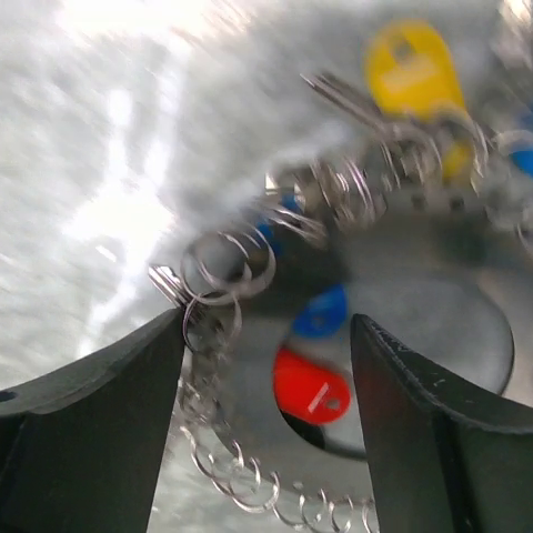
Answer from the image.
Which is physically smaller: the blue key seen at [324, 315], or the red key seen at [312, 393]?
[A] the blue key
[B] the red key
A
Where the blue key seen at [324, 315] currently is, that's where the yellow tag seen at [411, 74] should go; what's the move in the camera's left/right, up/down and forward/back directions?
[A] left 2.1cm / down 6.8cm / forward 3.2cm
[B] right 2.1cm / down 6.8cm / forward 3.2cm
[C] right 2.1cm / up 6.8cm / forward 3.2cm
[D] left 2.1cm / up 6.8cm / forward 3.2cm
A
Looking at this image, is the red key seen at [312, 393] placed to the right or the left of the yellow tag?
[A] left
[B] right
A
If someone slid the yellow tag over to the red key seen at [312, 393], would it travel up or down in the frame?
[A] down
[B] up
A
